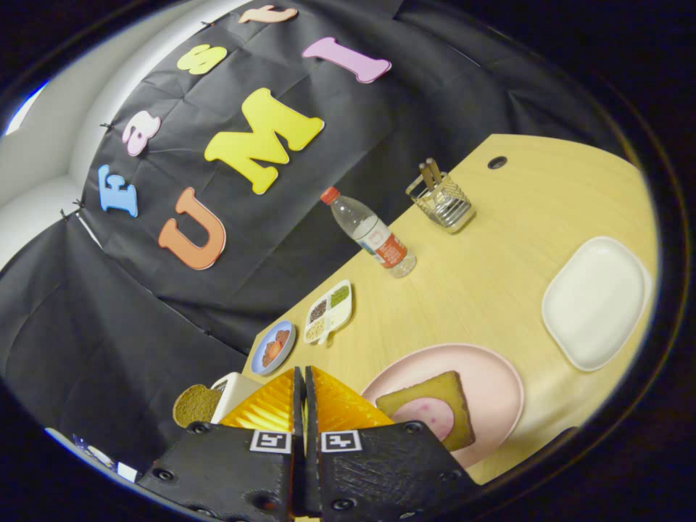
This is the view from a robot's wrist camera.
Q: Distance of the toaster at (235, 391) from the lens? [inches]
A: It's 9.2 in away.
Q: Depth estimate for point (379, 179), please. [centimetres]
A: Depth: 72.5 cm.
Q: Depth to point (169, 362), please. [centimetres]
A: Close to 66.3 cm.
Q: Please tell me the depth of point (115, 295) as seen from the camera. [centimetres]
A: Close to 61.9 cm.
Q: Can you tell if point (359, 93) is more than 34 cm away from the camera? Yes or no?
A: yes
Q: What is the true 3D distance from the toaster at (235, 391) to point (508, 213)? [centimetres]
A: Best guess: 53.5 cm.
